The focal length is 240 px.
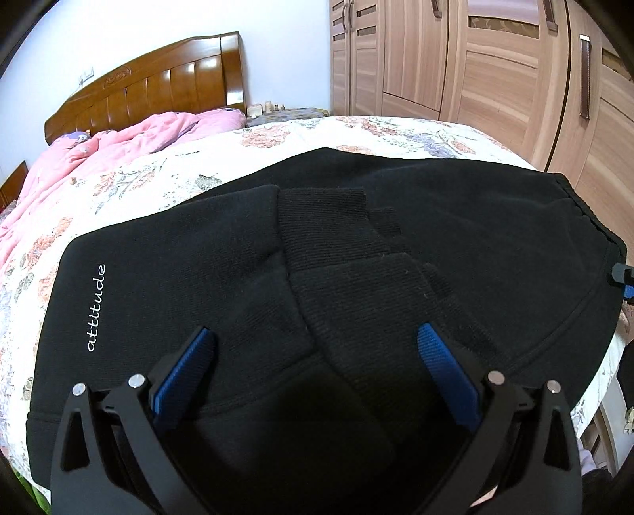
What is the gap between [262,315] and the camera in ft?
0.377

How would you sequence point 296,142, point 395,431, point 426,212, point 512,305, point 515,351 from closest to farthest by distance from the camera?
point 395,431 < point 515,351 < point 512,305 < point 426,212 < point 296,142

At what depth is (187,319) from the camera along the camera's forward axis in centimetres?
11.6

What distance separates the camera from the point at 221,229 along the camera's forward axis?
144 mm

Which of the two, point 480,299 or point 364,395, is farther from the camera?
point 480,299

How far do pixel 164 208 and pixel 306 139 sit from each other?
0.739ft

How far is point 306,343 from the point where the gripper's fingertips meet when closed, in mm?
25

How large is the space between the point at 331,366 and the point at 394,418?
0.120 feet

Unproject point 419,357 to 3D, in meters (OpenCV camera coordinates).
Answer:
(0.047, 0.044, 0.099)

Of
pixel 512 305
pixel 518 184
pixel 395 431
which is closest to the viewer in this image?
pixel 395 431

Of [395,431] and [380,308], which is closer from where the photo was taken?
[395,431]

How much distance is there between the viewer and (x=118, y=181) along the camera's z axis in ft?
1.025

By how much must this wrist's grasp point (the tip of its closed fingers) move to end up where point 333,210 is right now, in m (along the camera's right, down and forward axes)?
(0.011, -0.066, 0.019)

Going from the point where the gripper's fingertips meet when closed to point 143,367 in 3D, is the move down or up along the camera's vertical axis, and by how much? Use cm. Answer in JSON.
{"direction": "down", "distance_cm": 2.1}

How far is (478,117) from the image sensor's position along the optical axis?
1.474 feet

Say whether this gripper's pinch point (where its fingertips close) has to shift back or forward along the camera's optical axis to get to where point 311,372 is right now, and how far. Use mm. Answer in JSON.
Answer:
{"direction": "back", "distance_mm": 33}

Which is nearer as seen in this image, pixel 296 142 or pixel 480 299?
pixel 480 299

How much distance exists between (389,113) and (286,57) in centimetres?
97.3

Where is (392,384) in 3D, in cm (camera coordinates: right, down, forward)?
(3.3, 5.2, 9.2)

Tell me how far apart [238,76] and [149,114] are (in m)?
0.634

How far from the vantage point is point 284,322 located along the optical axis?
0.367ft

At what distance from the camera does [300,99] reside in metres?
1.463

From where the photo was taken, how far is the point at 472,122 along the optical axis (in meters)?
0.478

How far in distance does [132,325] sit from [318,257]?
4.66 inches

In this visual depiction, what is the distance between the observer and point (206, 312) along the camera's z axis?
119mm

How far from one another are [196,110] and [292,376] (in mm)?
1662

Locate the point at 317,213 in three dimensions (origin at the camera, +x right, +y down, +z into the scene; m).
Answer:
(0.001, -0.029, 0.147)
